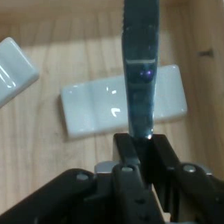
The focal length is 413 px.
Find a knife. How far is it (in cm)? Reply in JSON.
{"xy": [140, 22], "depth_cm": 16.2}
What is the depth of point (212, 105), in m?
0.36
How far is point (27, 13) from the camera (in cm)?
40.1
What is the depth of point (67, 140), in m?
0.38
